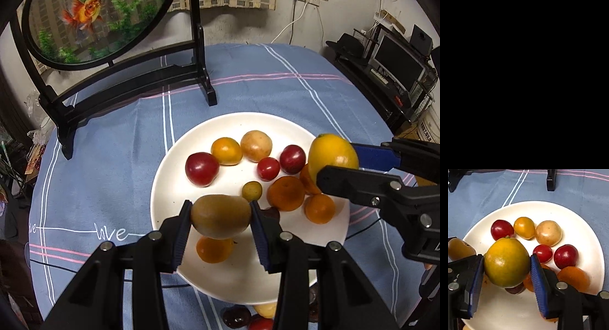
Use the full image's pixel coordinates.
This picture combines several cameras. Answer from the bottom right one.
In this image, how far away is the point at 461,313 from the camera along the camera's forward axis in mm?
68

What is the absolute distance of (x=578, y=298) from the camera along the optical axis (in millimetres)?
75

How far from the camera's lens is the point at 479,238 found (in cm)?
28.5

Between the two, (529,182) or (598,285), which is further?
(529,182)

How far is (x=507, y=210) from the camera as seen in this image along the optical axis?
285 mm

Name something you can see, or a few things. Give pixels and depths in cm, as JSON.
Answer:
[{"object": "yellow-green citrus", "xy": [506, 262], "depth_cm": 10.8}]

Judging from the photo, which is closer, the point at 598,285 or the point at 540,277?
the point at 540,277

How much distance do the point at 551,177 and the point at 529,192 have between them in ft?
0.213

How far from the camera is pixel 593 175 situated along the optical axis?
0.980 feet

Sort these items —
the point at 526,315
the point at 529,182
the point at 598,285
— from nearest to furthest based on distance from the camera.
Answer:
the point at 598,285 < the point at 526,315 < the point at 529,182

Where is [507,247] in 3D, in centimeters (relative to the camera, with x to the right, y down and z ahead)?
(-1.6, -0.1, 11.2)

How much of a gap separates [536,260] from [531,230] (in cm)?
14.6

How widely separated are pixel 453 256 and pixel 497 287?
104 mm

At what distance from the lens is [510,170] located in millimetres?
389

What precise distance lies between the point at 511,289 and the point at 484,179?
340mm

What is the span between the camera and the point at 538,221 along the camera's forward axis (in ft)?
0.907

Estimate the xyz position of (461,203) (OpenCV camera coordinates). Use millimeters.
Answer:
(-192, -128, 375)

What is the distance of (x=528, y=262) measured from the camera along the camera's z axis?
0.120 m
